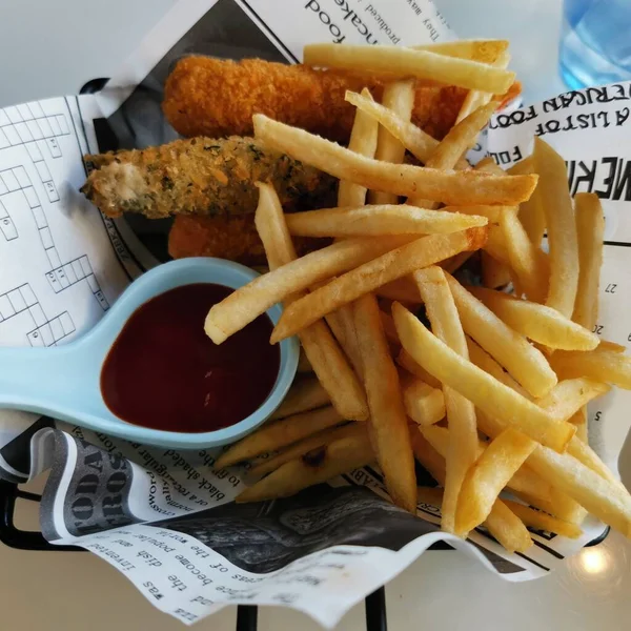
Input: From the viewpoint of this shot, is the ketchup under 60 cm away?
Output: yes
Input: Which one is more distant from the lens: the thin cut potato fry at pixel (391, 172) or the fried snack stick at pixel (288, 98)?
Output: the fried snack stick
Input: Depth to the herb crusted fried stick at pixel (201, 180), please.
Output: 30.1 cm
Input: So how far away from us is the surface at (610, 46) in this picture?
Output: 33.6 cm
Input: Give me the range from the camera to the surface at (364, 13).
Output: 33.0 cm
